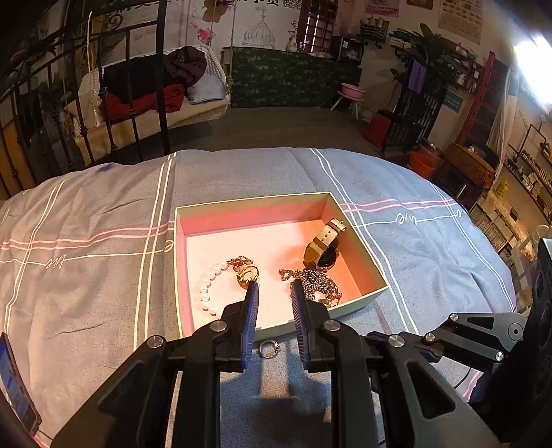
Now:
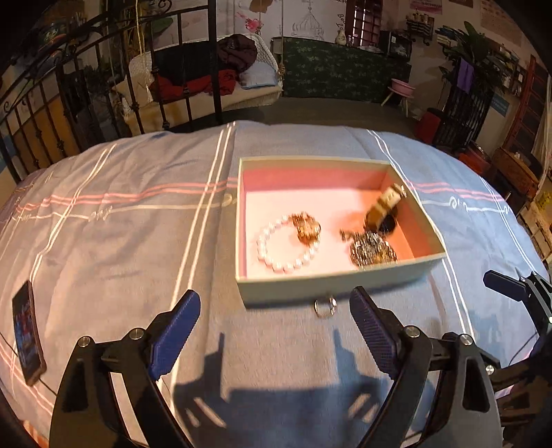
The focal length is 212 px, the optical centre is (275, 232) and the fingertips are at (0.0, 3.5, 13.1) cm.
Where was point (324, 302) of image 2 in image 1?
[268, 344]
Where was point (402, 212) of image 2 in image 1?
[342, 243]
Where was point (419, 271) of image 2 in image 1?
[361, 303]
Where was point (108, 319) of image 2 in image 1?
[81, 372]
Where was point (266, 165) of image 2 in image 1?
[203, 209]
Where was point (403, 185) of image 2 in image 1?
[341, 218]
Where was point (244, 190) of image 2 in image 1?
[183, 235]
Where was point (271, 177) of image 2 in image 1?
[209, 221]
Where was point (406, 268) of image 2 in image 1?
[347, 305]
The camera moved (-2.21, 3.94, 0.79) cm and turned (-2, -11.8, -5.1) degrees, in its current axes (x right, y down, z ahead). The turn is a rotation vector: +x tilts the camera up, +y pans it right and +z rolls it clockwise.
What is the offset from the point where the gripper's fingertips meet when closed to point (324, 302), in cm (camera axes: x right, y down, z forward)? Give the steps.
In image 1: (268, 344)
Lens distortion: too large to triangulate
Depth ~ 18.0 cm
Right of the camera ~ 4.4 cm
Down from the camera ~ 6.3 cm
From the fingertips = (right, down, depth) - fingertips = (4.4, 6.3, 18.0) - (0.0, 3.5, 13.1) = (4.4, 2.8, 4.9) cm
Between the fingers? no
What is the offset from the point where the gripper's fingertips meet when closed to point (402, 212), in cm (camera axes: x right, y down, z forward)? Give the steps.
In image 1: (342, 243)
Lens distortion: too large to triangulate
Depth ~ 23.3 cm
Right of the camera ~ 15.9 cm
Down from the camera ~ -2.6 cm
From the fingertips = (right, down, depth) - fingertips = (15.9, -2.6, 23.3) - (0.0, 3.5, 13.1) = (15.9, -6.1, 10.2) cm
Between the fingers? no
